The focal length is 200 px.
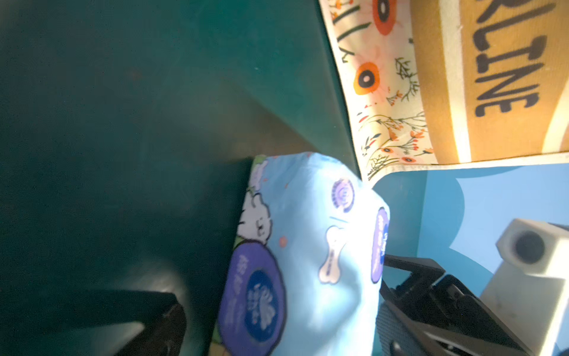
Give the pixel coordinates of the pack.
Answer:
(307,246)

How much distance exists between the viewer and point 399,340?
74 millimetres

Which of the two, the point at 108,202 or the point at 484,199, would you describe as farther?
the point at 484,199

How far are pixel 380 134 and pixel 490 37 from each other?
11.5 centimetres

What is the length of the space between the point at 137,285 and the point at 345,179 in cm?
10.2

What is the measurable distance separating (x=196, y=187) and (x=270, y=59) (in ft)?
0.274

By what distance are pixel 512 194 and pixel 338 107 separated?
675 mm

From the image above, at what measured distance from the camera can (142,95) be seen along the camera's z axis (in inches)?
3.00

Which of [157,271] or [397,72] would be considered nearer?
[157,271]

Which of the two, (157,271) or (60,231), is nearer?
(60,231)

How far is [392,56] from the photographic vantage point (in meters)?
0.151

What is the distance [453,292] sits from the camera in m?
0.188

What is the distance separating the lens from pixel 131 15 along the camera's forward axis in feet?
0.234

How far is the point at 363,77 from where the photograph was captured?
0.179 metres

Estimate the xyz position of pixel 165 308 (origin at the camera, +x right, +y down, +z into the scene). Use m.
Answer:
(-0.053, 0.052, 0.090)

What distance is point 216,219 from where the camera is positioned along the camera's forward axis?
104mm

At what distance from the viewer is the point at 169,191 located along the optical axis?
0.086m

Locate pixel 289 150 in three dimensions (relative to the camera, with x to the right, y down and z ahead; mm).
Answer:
(5, -23, 140)
